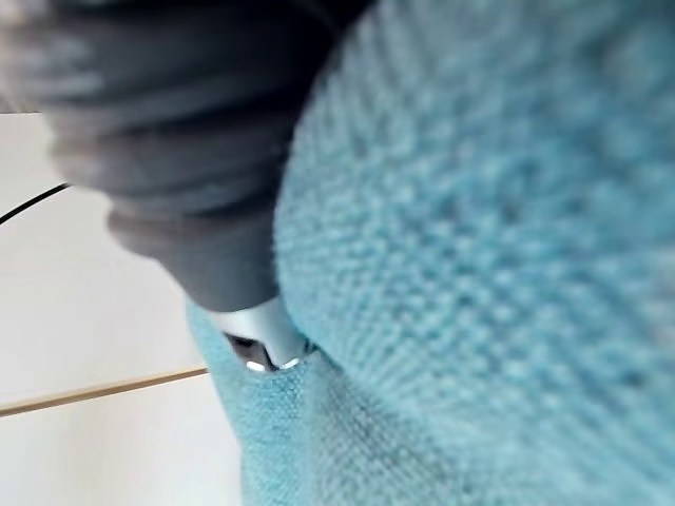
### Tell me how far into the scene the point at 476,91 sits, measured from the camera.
5.0 cm

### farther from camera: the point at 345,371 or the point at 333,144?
the point at 345,371

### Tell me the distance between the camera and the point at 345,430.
8.3 cm

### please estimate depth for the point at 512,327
5.4 cm

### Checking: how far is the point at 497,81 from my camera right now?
4.8 cm

